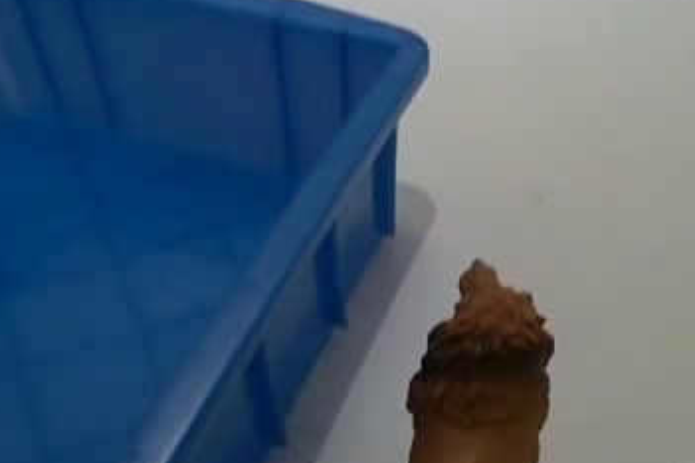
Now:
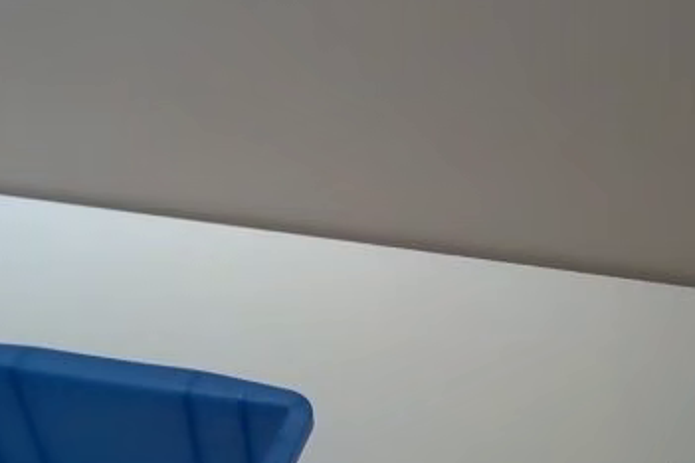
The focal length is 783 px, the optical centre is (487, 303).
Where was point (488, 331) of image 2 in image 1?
[620, 45]
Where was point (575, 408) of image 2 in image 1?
out of view
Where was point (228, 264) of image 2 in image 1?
out of view
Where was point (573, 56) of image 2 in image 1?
out of view
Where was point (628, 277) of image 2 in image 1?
out of view
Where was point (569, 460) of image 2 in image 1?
out of view
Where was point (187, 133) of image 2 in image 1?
out of view
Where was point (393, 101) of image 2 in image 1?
out of view
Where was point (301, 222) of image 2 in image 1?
out of view
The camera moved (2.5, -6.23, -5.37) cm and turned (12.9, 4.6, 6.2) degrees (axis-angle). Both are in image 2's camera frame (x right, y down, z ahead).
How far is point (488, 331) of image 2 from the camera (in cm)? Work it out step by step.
In image 1: (620, 45)
Lens distortion: small
Without the rotation = (620, 45) rotated by (-12.9, -4.6, -6.2) degrees = (533, 222)
Parallax in y = 222 - 331 = -109 px
Pixels from centre = 222 - 303 = -81 px
Depth = (focal length * move down - pixels from centre * move ahead) / parallax = (783 * (-6.23) - (-81) * (-5.37)) / (-109) = (-4878.09 - 434.97) / (-109) = -5313.06 / (-109) = 48.7 cm
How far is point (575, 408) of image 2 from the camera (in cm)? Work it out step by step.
In image 1: out of view, so can't triangulate
Depth ≈ 43.1 cm
